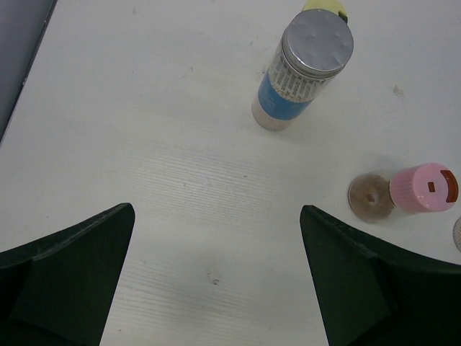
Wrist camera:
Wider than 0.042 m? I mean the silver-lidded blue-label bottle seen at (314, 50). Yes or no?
yes
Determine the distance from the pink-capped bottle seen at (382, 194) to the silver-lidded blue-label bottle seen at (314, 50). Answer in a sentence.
The estimated distance from the silver-lidded blue-label bottle seen at (314, 50) to the pink-capped bottle seen at (382, 194) is 0.176 m.
